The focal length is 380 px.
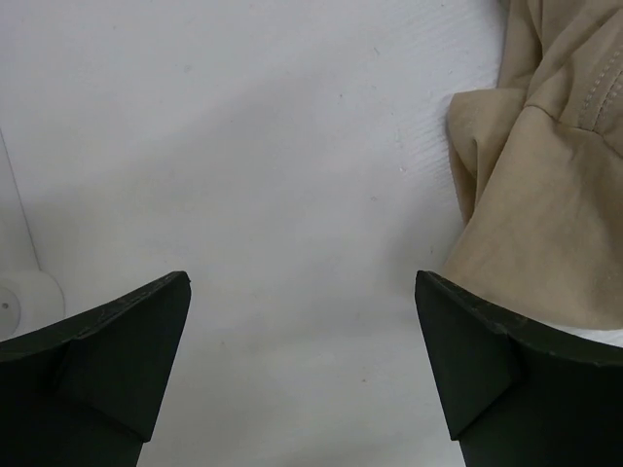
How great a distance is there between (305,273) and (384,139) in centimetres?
9.6

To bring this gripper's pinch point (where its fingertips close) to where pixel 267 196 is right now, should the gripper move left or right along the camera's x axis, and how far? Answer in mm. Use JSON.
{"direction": "left", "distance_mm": 25}

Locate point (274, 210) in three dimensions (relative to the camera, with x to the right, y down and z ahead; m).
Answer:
(-0.026, -0.018, 0.248)

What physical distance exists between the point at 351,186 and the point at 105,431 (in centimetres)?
17.9

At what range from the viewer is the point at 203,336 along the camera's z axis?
259 mm

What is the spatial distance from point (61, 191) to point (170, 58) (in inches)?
5.32

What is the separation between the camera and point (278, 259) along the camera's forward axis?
246 millimetres

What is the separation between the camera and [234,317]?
0.832 ft

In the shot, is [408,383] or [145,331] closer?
[145,331]

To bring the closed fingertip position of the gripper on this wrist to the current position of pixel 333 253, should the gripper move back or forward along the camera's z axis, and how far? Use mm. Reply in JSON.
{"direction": "forward", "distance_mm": 87}

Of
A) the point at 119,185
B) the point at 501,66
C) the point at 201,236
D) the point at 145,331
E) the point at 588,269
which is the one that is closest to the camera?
the point at 145,331

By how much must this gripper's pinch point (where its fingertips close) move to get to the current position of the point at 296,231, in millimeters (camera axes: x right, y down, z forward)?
(-6, -21, 94)

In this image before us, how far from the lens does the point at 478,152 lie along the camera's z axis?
0.623 ft

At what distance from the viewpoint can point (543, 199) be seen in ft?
0.55

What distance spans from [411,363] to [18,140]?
349mm

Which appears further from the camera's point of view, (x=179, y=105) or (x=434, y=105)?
(x=179, y=105)

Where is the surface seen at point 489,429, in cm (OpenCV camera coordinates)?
(4.1, 4.5, 8.9)

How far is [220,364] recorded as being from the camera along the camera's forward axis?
0.839ft

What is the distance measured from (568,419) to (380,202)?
0.18m

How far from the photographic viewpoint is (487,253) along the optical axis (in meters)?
0.17

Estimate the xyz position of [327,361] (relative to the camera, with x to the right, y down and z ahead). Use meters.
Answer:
(0.008, 0.076, 0.236)

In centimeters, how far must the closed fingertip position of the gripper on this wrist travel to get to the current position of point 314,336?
10.0

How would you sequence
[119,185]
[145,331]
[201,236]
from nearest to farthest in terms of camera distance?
[145,331]
[201,236]
[119,185]

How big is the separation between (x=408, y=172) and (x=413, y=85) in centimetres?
5.3

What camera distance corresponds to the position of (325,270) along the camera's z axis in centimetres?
23.8

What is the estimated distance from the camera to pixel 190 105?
0.878ft

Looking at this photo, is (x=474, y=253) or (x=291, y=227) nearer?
(x=474, y=253)
